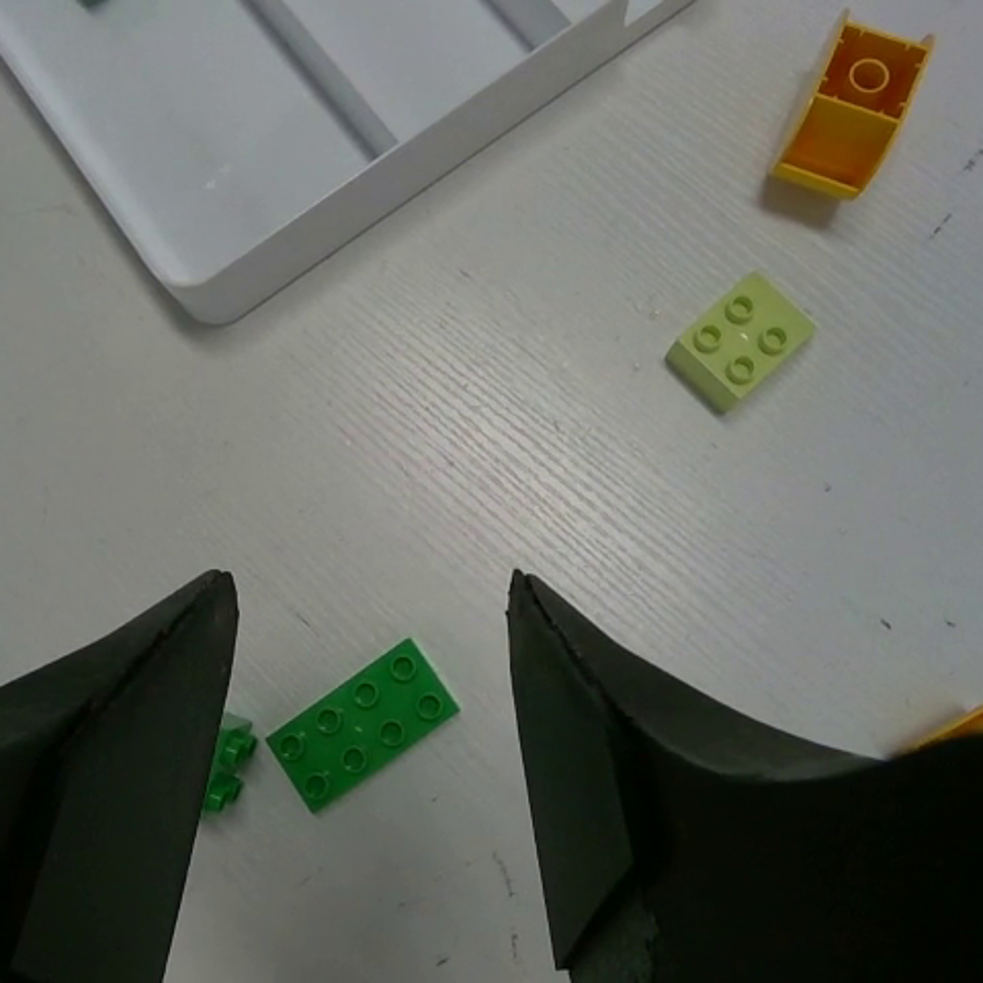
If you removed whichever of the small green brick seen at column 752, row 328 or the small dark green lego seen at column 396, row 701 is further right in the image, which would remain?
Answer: the small dark green lego
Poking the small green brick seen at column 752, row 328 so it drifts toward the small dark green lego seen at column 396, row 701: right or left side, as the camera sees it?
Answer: right
